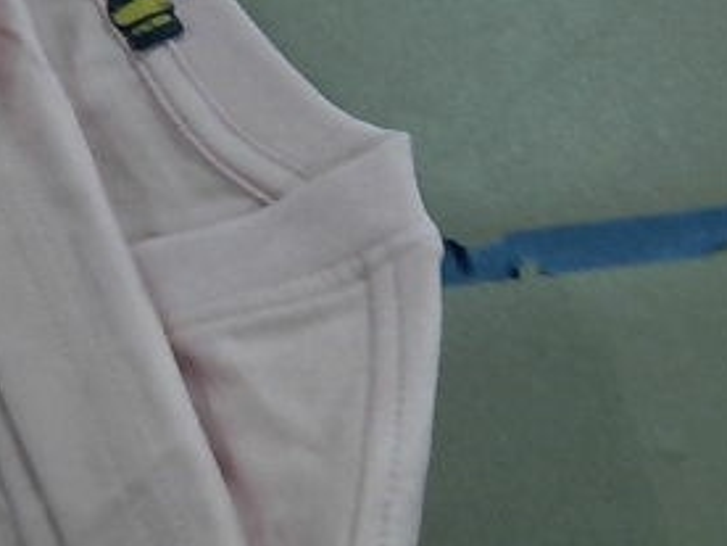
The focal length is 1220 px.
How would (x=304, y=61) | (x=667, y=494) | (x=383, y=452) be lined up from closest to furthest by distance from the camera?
(x=383, y=452) → (x=667, y=494) → (x=304, y=61)

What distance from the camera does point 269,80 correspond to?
256mm

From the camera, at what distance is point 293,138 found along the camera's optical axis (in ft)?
0.820

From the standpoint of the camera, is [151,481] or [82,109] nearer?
[151,481]

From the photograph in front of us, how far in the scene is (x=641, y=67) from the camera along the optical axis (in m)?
0.269

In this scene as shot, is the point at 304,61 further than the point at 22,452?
Yes

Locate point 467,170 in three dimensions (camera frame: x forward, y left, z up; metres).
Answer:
(0.258, -0.021, 0.021)

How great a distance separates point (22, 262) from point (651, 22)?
14.4 centimetres

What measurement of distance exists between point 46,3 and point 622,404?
14.7 cm

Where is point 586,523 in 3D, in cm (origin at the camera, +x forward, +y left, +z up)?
(23.3, -4.1, -4.6)

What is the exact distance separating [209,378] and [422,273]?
0.045 m

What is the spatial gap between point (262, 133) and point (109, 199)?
0.034m

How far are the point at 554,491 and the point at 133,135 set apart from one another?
0.110 metres

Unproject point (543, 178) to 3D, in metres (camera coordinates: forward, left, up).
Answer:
(0.258, -0.037, 0.019)

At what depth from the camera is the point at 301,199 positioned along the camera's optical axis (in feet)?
0.799

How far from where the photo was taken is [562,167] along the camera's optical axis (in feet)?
0.851

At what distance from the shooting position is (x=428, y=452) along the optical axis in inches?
8.45

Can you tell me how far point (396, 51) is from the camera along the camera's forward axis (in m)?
0.267

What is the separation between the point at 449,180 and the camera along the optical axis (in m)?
0.256

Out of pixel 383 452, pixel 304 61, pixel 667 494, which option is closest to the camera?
pixel 383 452

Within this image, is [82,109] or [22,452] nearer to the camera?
[22,452]

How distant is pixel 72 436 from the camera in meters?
0.225
